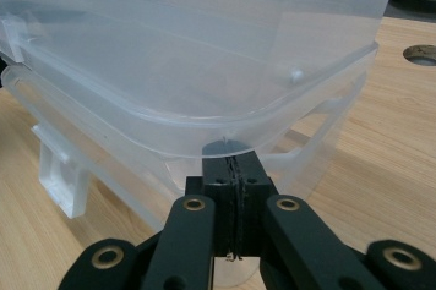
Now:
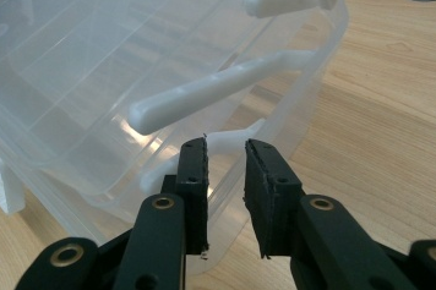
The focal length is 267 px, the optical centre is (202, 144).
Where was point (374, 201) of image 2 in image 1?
[392, 232]
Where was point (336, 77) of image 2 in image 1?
[353, 123]
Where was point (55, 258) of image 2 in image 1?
on the gripper
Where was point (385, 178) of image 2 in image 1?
[401, 212]
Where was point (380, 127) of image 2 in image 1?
[394, 168]
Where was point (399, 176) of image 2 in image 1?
[415, 211]
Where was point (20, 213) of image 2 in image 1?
[65, 224]
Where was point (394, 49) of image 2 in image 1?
[404, 103]
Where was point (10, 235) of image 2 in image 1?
[55, 243]
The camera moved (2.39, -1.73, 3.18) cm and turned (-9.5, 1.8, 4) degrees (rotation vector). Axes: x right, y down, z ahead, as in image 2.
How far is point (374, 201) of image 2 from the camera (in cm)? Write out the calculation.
Match in image 1: (392, 232)
Lens distortion: small
Without the rotation = (392, 232) rotated by (9.5, -1.8, -4) degrees = (377, 172)
Disparity in y = 172 − 201 = -29 px
Pixels from centre = 172 − 144 = 28 px
Depth = (focal length × move down − pixels from centre × move ahead) / disparity = (267 × (-1.73) − 28 × 3.18) / (-29) = (-461.91 − 89.04) / (-29) = -550.95 / (-29) = 19.0 cm
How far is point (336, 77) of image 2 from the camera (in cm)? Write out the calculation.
Match in image 1: (353, 123)
Lens distortion: small
Without the rotation = (353, 123) rotated by (9.5, -1.8, -4) degrees = (343, 68)
Disparity in y = 68 − 77 = -9 px, too small to triangulate
Depth by eye ≈ 24.8 cm
